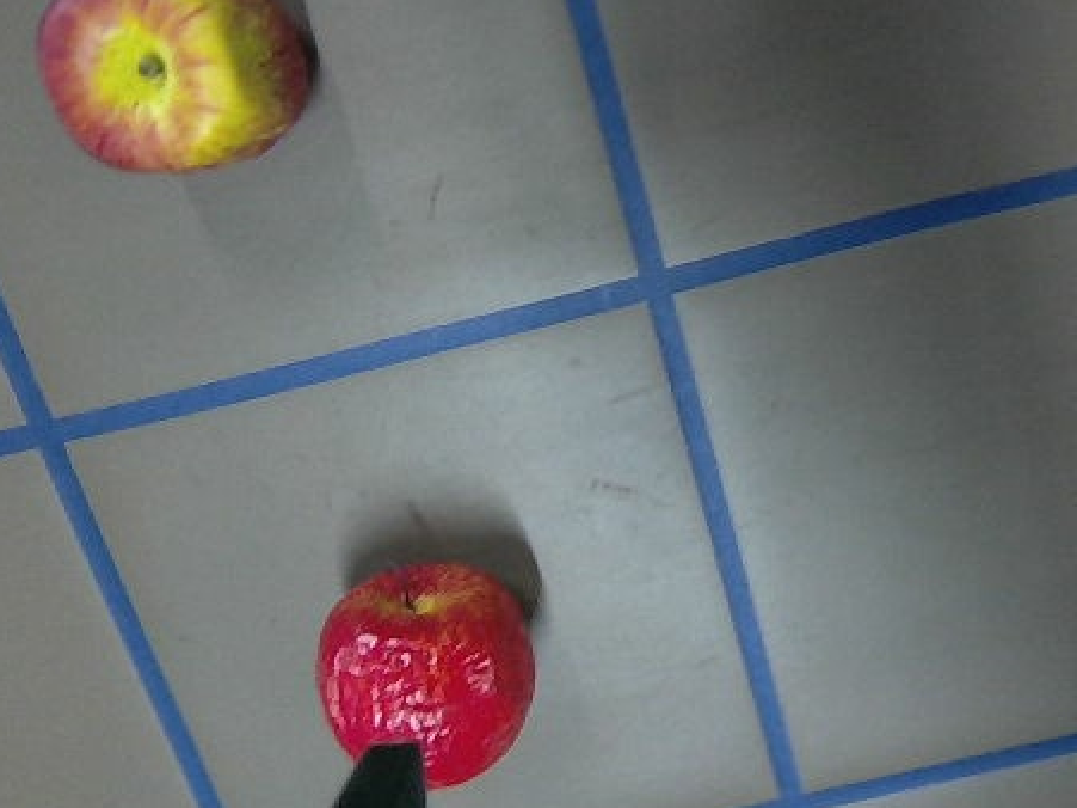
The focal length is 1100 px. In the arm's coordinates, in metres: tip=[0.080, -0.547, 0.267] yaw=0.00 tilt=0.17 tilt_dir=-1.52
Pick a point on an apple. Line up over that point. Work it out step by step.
Apple: at (175, 65)
Where the gripper would land: (708, 322)
Error right in the image ~ -0.158 m
Error up in the image ~ 0.096 m
Image right, in the arm's axes = (cos(yaw), sin(yaw)) = (cos(0.00), sin(0.00)) = (1.000, 0.000)
Image up, in the arm's axes = (-sin(yaw), cos(yaw)) = (0.000, 1.000)
Move = error right * image right + error up * image up = -0.158 * (1.000, 0.000) + 0.096 * (0.000, 1.000) = (-0.158, 0.096) m
Goal = tip + move = (0.080, -0.547) + (-0.158, 0.096) = (-0.078, -0.451) m
Length of the move = sqrt((-0.158)**2 + 0.096**2) = 0.185 m
Already lined up (within 0.02 m)? 0.185 >= 0.02, so no
